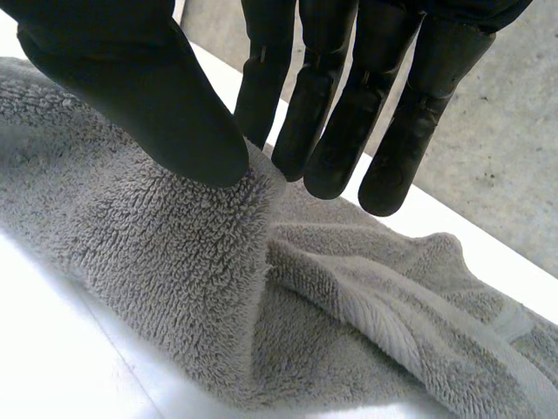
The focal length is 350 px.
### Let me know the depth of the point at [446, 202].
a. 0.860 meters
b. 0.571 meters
b

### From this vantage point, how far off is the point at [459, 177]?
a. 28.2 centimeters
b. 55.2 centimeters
b

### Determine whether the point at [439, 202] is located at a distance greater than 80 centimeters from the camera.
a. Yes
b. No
b

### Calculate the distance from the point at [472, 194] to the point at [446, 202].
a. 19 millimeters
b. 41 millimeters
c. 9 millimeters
b

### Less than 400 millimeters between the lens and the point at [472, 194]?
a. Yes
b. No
b

